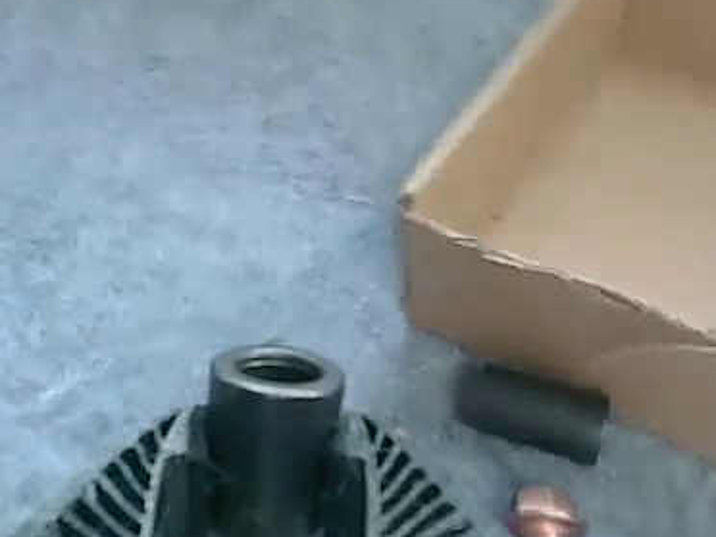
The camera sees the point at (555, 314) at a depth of 220 mm.
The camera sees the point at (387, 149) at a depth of 323 mm.
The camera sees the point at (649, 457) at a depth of 234 mm.
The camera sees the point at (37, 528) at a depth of 95 mm.
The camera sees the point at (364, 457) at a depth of 112 mm.
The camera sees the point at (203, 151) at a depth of 330 mm.
